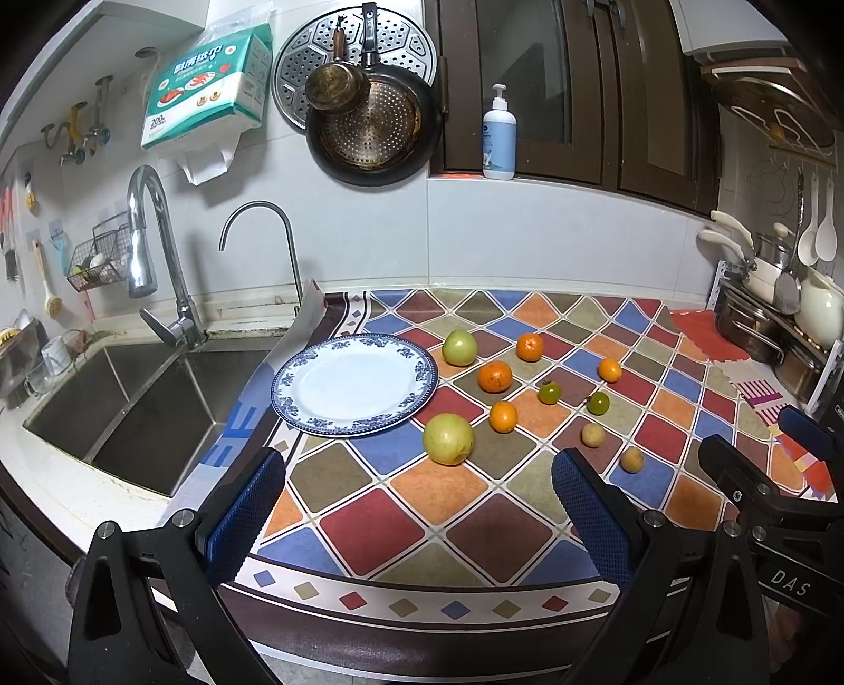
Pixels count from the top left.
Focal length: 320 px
Robot gripper fingers open to 3.9 inches: is the large yellow-green fruit located at (449, 436) too wide to fit between them? Write 1 for yes and 0 for no.
0
what's the camera-frame offset from the blue-and-white plate located at (349, 386) to the large yellow-green fruit located at (449, 436) (left/right, up/down, forward/back)?
5 inches to the right, 1 inch down, 5 inches back
